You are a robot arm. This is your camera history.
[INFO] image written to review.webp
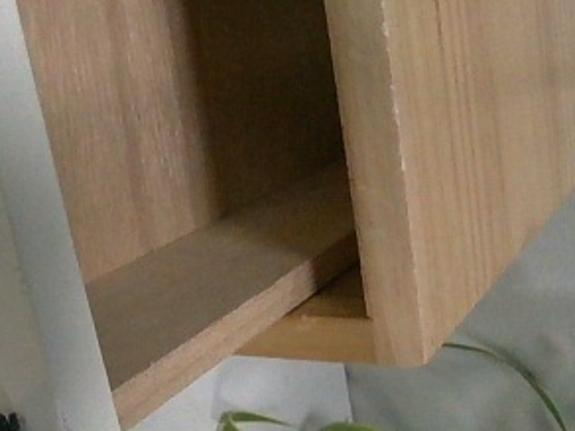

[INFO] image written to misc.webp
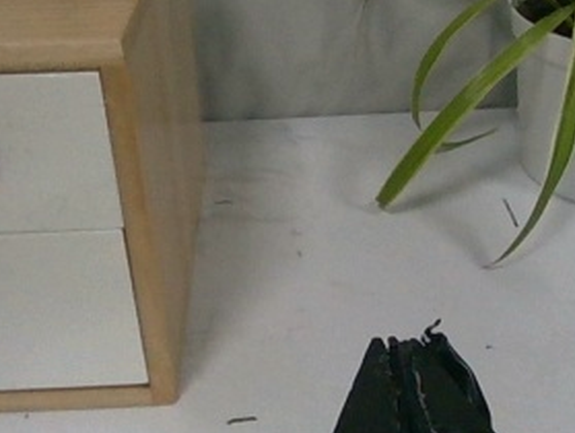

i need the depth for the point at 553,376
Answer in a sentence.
Judging by eye, the point at 553,376 is 0.463 metres from the camera.
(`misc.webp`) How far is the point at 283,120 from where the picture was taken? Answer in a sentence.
The camera's distance to the point at 283,120 comes out to 0.728 metres.
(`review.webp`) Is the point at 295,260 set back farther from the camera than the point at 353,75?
Yes.
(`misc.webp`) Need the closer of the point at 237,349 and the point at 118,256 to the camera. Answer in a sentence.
The nearer to the camera, of the point at 237,349 and the point at 118,256, is the point at 118,256.
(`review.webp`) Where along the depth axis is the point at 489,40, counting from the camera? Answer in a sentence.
The depth of the point at 489,40 is 0.199 metres.
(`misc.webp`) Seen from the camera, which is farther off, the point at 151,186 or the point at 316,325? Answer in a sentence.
From the camera's viewpoint, the farther of the point at 151,186 and the point at 316,325 is the point at 316,325.
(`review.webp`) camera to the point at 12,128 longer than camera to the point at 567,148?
No.
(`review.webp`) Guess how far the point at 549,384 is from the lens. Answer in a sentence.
From where the picture was taken, the point at 549,384 is about 0.486 metres away.
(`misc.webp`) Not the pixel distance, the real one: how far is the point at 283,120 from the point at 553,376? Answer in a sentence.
A string stretched from the point at 283,120 to the point at 553,376 would measure 0.352 metres.
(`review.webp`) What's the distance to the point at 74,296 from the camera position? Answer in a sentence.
Judging by eye, the point at 74,296 is 0.096 metres from the camera.
